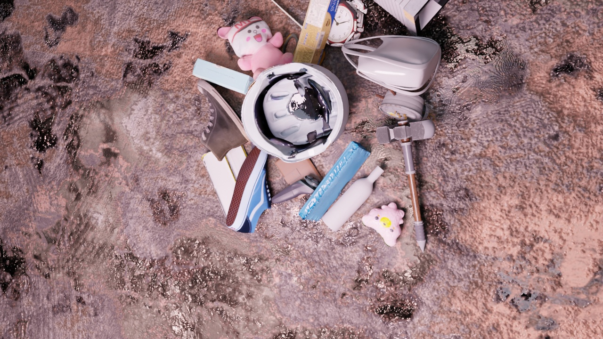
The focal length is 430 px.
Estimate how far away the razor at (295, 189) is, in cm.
113.4
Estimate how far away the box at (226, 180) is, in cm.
120.6
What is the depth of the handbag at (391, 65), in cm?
102.3
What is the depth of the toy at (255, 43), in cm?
114.8
